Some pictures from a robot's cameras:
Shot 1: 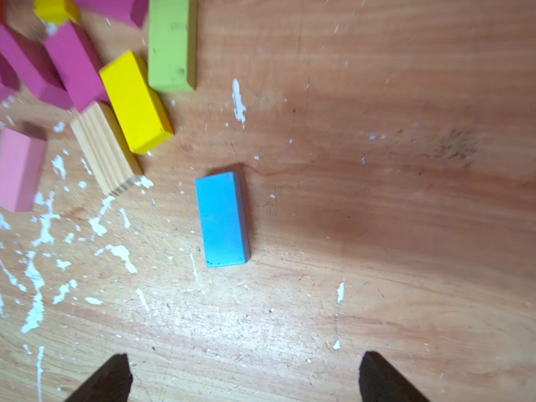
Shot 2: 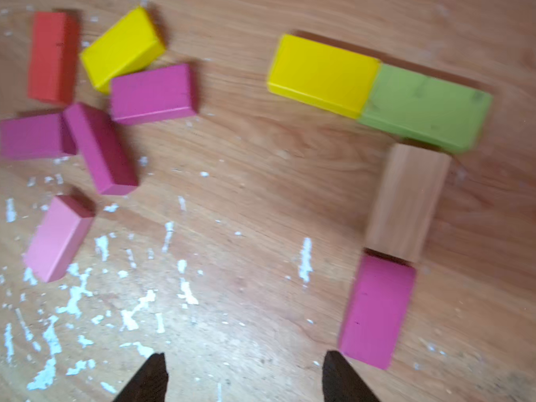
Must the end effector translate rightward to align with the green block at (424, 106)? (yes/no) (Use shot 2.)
Yes
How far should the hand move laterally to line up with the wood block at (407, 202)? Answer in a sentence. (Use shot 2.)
It comes to 9.3 centimetres right.
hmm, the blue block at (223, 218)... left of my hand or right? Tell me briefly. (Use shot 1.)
From what I can see, left.
